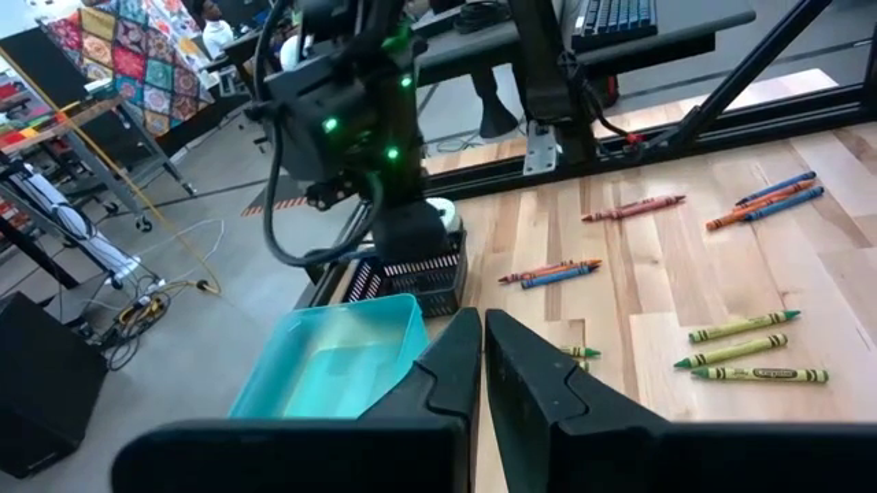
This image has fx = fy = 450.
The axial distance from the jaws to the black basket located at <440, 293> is 367 mm.
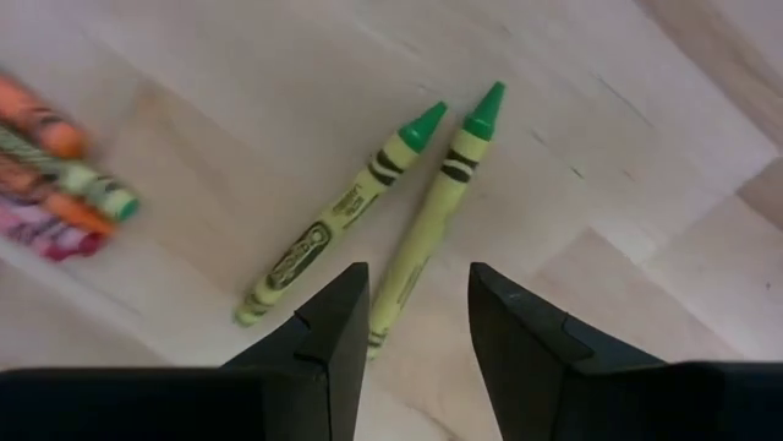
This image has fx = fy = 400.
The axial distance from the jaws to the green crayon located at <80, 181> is 15 mm.
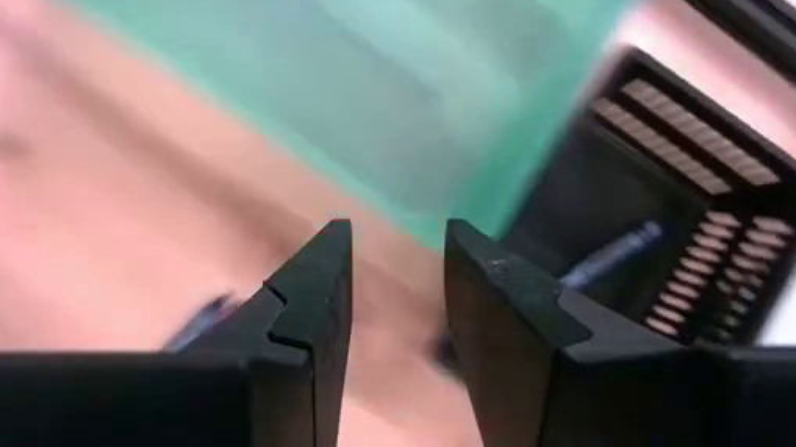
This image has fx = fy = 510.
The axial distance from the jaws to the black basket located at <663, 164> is 147 mm.
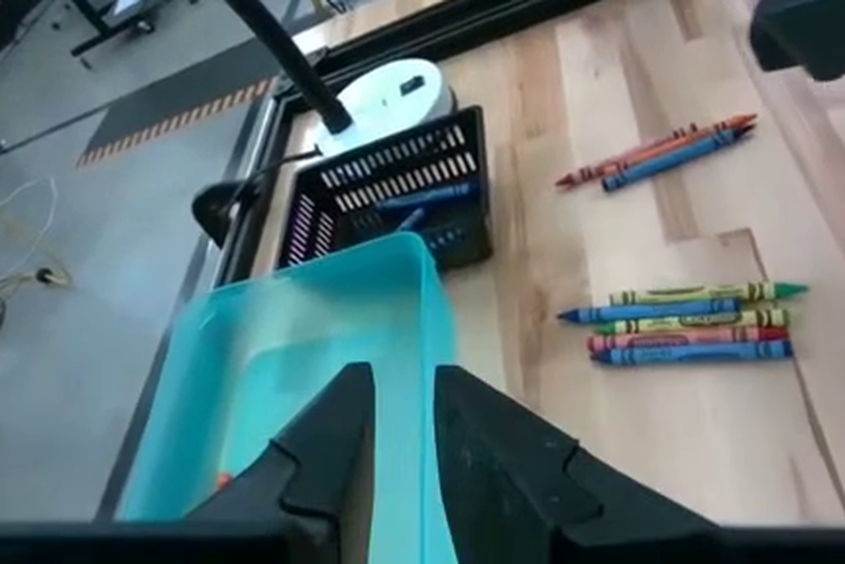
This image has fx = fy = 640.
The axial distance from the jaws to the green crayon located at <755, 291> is 202 mm.
